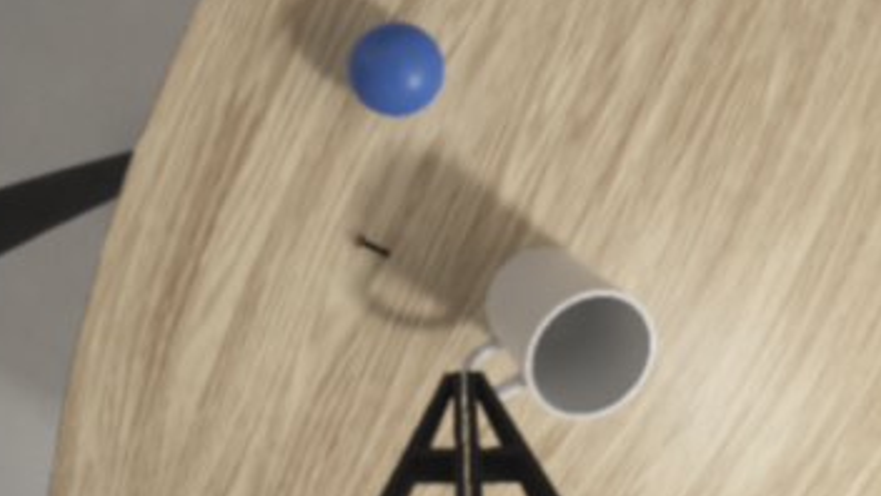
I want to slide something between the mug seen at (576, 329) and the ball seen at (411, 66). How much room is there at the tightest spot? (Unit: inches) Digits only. 4.7
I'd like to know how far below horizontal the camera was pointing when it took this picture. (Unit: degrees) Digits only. 73
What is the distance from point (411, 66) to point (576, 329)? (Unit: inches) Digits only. 8.8
